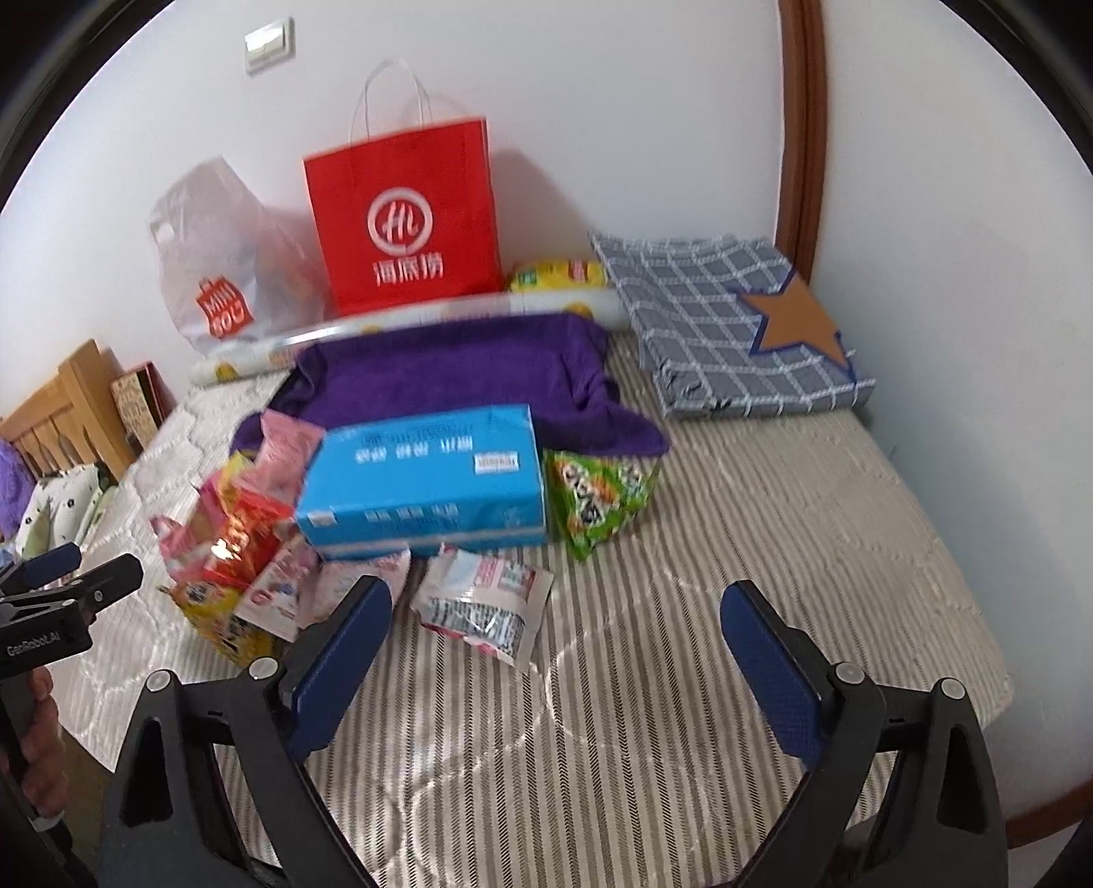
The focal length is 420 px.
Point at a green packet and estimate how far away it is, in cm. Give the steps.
Pixel: (598, 490)
Endpoints: (596, 546), (602, 458)
Apparent span = √((602 − 596)² + (546 − 458)²) = 88 px
Actual span ≈ 5.7 cm
Depth = focal length × actual span / apparent span = 420 × 5.7 / 88 = 27.2 cm
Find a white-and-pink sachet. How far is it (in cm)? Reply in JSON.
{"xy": [486, 600], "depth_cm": 21.7}
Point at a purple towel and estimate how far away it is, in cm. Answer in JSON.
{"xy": [443, 369], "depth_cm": 43.5}
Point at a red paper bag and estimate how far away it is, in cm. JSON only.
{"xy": [404, 218], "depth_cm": 42.2}
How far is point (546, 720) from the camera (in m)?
0.190
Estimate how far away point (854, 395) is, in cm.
37.0
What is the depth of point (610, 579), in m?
0.252
